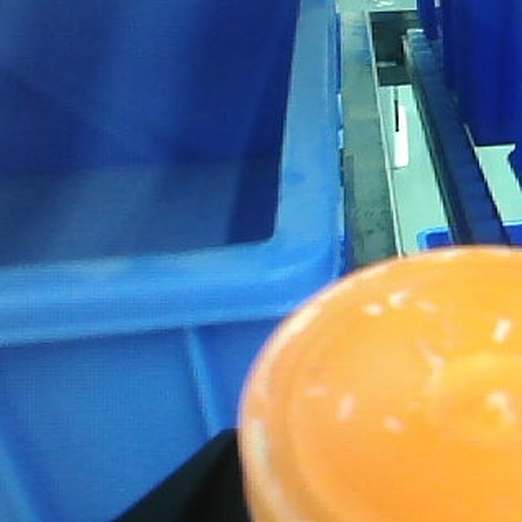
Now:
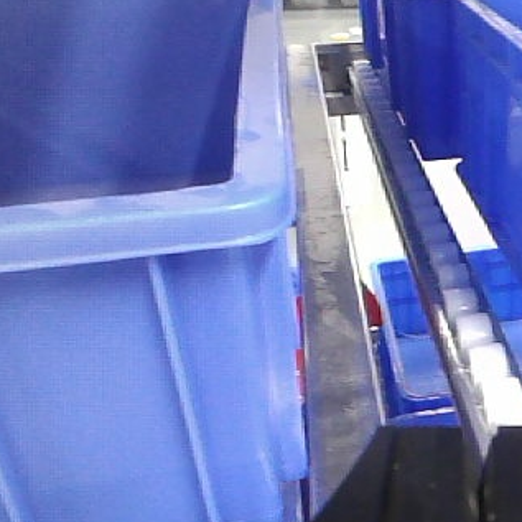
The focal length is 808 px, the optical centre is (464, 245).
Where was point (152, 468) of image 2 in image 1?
hidden
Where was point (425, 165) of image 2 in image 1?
[478, 151]
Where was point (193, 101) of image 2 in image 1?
[244, 86]
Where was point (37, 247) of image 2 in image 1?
[69, 314]
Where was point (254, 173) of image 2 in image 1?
[297, 228]
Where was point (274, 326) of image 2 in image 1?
hidden
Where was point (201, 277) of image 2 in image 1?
[240, 341]
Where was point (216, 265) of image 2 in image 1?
[256, 330]
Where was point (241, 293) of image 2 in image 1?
hidden
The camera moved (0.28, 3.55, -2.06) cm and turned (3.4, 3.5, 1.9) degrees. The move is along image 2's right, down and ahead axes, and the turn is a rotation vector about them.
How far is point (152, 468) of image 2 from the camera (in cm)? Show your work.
In image 1: hidden, so can't triangulate
Depth by eye ≈ 28.9 cm
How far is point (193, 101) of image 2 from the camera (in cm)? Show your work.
In image 1: (244, 86)
Lens distortion: small
Corrected for the turn = (244, 86) rotated by (-3.4, -3.5, -1.9) degrees = (188, 141)
Parallax in y = 141 − 101 = 40 px
Pixels from centre = 141 − 245 = -104 px
Depth = (focal length × move down − pixels from centre × move ahead) / parallax = (808 × 3.55 − (-104) × (-2.06)) / 40 = (2868.4 − 214.24) / 40 = 2654.16 / 40 = 66.4 cm
